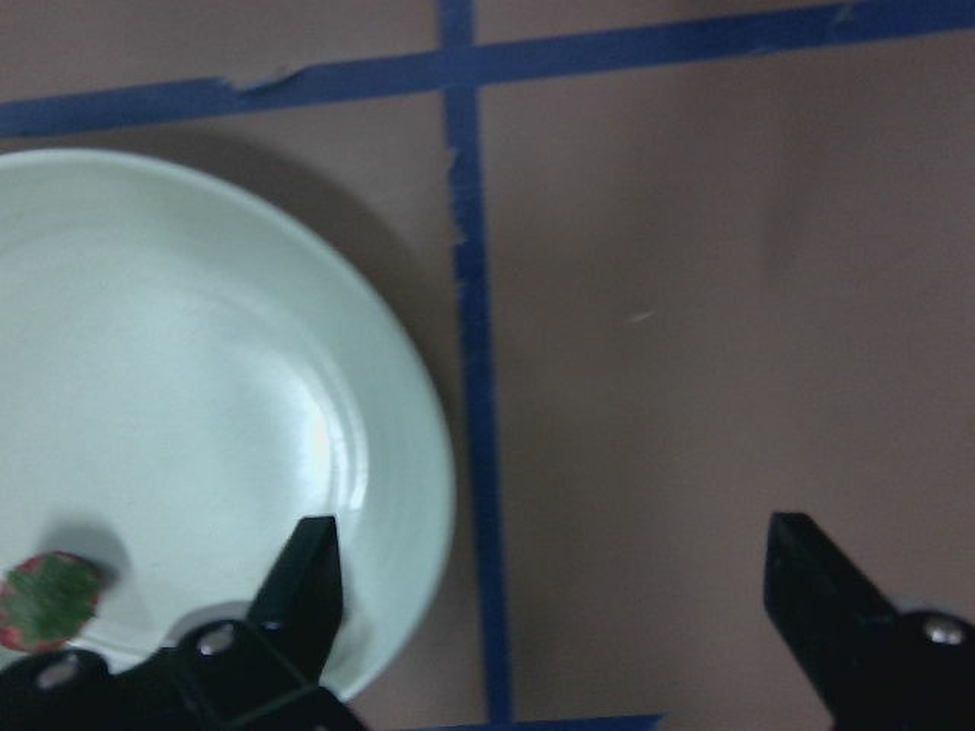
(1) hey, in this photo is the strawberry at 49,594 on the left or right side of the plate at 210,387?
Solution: left
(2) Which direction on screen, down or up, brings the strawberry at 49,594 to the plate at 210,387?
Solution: up
